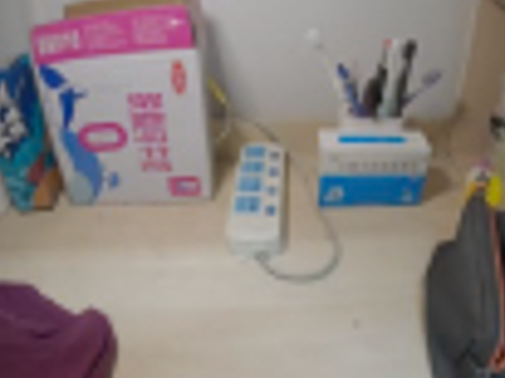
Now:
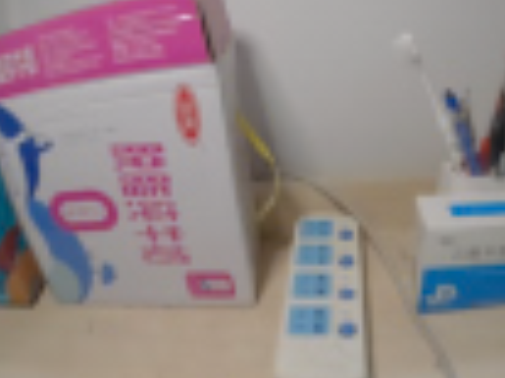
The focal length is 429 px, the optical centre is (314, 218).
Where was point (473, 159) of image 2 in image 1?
[357, 108]
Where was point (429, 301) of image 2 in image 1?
[325, 198]
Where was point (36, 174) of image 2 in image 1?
[72, 112]
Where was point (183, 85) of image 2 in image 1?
[177, 60]
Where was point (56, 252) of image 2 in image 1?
[77, 167]
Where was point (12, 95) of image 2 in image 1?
[59, 61]
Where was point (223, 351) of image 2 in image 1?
[192, 227]
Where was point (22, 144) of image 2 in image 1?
[62, 93]
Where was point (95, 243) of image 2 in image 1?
[108, 158]
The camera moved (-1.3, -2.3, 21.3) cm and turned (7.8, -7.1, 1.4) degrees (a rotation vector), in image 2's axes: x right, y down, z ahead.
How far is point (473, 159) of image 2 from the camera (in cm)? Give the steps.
Same point in image 1: (357, 108)
Lens distortion: too large to triangulate
Depth by eye ≈ 35.3 cm
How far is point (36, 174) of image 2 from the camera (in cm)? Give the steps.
Same point in image 1: (72, 112)
Lens distortion: too large to triangulate
Depth by eye ≈ 31.4 cm
